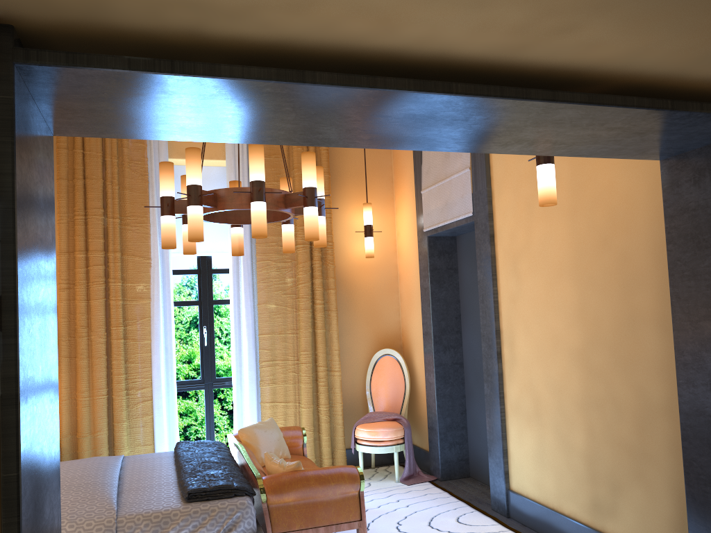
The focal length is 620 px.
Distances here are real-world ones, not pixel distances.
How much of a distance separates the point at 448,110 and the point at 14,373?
1387mm

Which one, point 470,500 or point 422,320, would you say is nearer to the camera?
point 470,500

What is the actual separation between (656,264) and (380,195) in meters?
3.53

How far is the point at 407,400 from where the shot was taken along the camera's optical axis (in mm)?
5825

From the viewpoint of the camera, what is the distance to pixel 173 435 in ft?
17.8

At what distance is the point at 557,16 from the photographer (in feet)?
4.96

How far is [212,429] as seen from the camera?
585 centimetres

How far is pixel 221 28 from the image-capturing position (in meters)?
1.49

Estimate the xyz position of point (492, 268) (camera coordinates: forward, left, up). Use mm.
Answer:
(4472, -996, 81)

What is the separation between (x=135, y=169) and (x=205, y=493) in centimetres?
318

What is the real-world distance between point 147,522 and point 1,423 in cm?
200

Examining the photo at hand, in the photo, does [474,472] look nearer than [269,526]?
No

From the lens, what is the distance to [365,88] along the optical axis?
169 centimetres

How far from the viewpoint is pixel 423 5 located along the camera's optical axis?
4.67 ft

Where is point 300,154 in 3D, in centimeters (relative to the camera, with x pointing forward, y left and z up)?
(581, 52, 118)

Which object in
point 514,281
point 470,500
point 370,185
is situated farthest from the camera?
point 370,185

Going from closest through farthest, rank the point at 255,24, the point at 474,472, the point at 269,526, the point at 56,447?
the point at 255,24
the point at 56,447
the point at 269,526
the point at 474,472

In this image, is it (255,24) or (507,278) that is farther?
(507,278)

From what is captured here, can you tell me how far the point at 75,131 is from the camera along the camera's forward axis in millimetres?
1937

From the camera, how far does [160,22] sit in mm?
1447

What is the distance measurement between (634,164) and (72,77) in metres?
2.70

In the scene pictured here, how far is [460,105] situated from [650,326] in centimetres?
187

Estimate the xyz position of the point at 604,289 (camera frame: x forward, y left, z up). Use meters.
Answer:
(3.41, -1.38, -0.05)
